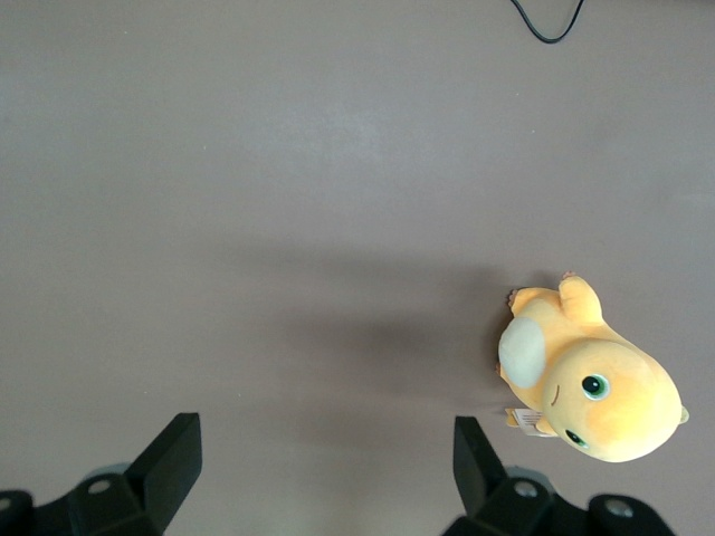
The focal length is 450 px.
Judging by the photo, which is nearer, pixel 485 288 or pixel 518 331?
pixel 518 331

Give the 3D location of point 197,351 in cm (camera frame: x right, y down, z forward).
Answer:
(-22.5, 11.6, 59.7)

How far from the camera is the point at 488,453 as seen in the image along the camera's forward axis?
0.118 metres

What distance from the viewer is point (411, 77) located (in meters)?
0.528

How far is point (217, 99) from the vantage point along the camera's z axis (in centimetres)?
53.2

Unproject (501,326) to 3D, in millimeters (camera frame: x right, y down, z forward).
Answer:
(182, 83, 590)

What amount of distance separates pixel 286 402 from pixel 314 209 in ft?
0.888

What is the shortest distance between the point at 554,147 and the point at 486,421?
1.343 feet

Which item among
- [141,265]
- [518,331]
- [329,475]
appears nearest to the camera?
[518,331]

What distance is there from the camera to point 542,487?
0.103 metres

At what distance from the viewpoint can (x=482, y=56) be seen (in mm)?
525

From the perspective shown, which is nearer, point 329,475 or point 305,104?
point 305,104

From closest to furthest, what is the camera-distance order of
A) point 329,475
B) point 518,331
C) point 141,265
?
point 518,331 < point 141,265 < point 329,475

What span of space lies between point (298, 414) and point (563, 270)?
1.327 feet

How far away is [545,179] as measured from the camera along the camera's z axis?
550 millimetres

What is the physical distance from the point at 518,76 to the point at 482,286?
259mm

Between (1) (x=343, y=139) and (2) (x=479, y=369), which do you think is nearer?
(1) (x=343, y=139)

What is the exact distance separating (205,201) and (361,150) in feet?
0.674

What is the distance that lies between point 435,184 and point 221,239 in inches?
10.96

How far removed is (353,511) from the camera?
25.44 inches

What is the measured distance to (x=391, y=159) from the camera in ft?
1.788

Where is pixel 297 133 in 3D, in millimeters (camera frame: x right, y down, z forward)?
(-81, -160, 539)

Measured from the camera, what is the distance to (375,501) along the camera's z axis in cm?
64.3
